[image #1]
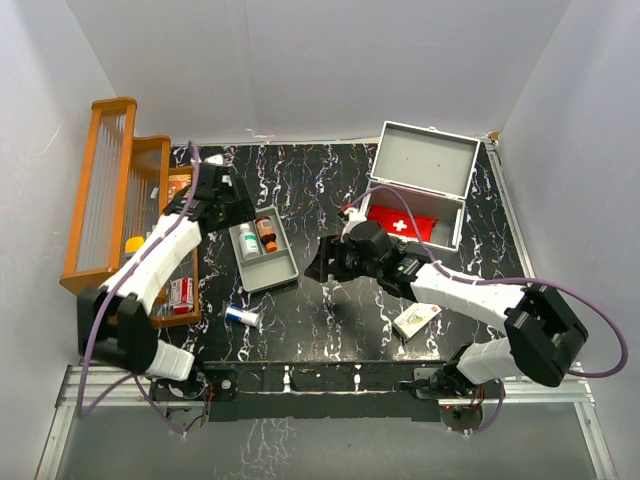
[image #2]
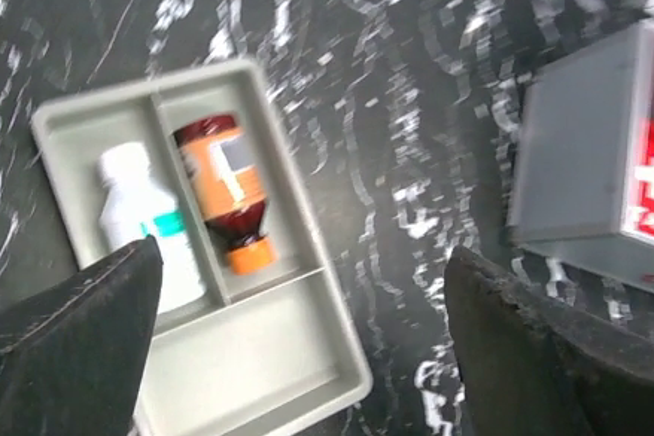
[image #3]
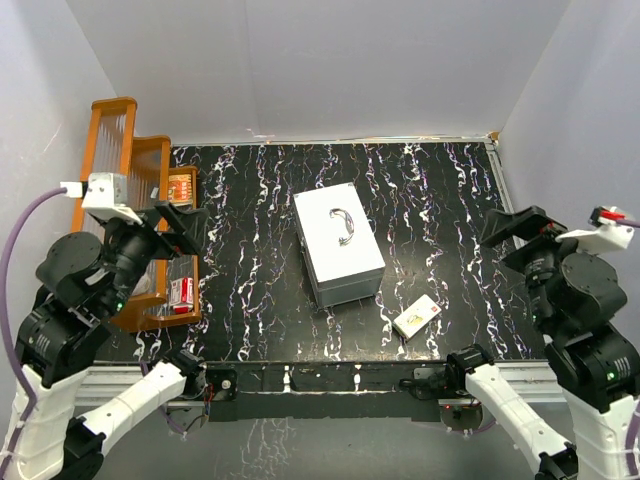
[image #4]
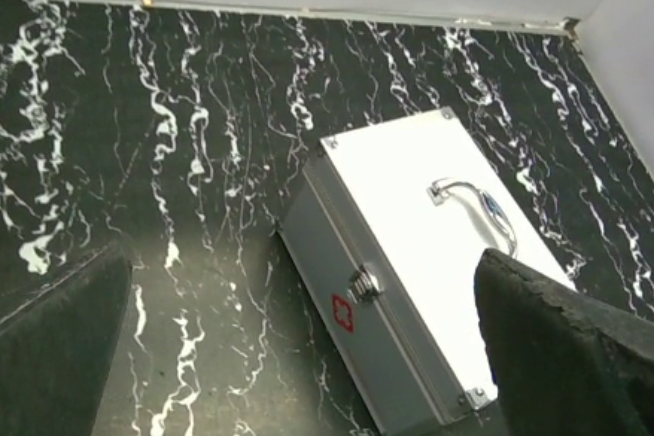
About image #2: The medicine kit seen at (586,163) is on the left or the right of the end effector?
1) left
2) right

2) right

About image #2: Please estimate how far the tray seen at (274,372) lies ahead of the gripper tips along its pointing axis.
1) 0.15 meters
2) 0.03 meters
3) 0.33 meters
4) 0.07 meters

4) 0.07 meters

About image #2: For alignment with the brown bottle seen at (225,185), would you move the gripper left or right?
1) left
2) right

1) left

